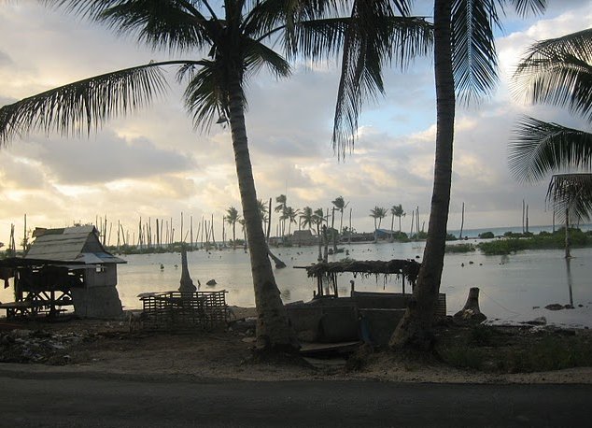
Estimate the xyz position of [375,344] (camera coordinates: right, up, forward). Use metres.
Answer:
(1.91, -3.12, 13.20)

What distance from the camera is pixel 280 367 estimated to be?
9.74 metres

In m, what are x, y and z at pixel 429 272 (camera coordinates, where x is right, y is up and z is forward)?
(2.21, -0.96, 9.09)

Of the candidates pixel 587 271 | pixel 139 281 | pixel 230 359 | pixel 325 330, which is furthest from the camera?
pixel 139 281

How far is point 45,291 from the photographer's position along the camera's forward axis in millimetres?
19016

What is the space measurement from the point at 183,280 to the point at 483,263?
122 ft

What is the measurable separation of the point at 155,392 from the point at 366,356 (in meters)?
3.74

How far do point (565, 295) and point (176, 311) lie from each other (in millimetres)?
23704

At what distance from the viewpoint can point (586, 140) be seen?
1449cm

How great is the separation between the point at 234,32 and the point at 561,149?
9.50m

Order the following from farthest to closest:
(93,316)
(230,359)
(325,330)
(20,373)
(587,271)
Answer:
(587,271) → (93,316) → (325,330) → (230,359) → (20,373)

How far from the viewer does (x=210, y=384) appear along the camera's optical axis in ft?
25.2

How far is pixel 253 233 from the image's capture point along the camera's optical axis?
1055 cm

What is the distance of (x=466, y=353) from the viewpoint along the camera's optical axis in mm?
8914

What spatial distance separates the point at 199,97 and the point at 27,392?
7.93 meters

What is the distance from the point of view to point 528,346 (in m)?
12.4

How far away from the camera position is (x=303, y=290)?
40.2 m

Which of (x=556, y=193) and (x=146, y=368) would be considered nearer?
(x=146, y=368)

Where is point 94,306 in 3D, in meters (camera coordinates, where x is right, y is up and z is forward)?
(-7.40, -3.42, 20.25)

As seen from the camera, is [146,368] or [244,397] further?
[146,368]

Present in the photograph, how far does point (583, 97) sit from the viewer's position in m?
14.2

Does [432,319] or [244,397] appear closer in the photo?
[244,397]

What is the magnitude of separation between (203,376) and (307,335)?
588cm
